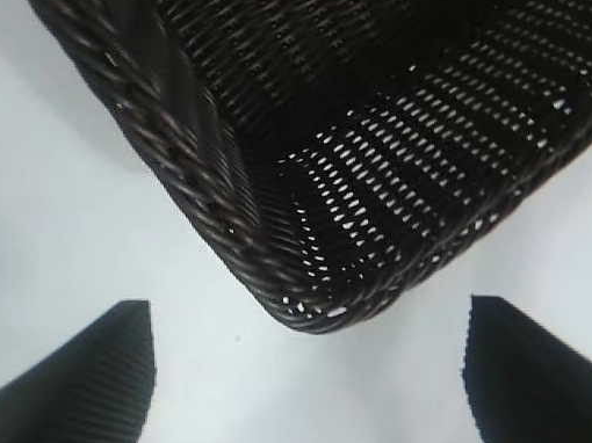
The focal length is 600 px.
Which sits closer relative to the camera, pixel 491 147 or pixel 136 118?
pixel 136 118

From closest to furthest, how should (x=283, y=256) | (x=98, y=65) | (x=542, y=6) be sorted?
1. (x=98, y=65)
2. (x=283, y=256)
3. (x=542, y=6)

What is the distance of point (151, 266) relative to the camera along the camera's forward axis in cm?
32.0

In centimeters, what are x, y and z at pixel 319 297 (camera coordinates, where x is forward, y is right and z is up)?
(22.5, 0.9, -2.8)

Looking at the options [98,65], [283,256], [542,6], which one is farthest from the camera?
[542,6]

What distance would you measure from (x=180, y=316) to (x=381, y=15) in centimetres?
19.4

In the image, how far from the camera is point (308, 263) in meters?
0.243

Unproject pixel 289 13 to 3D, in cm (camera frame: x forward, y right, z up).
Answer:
(28.1, -0.3, 9.9)

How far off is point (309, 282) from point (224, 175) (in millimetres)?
52

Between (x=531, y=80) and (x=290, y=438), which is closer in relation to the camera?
(x=531, y=80)

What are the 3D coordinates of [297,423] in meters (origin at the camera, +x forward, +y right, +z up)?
(0.407, 0.001, -0.135)

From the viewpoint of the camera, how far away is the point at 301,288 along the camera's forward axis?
22.1 centimetres

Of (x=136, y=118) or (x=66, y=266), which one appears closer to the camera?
(x=136, y=118)

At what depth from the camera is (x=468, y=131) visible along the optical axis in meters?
0.279

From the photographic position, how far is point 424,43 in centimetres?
31.6

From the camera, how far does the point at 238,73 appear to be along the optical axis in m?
0.282

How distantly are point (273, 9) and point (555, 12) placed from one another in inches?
5.97

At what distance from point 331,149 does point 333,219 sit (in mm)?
48

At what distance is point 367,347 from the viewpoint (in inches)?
16.01

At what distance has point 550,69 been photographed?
0.285 meters

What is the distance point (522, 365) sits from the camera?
95 mm

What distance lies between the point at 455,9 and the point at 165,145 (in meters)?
0.205

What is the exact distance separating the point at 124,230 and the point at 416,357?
9.10 inches
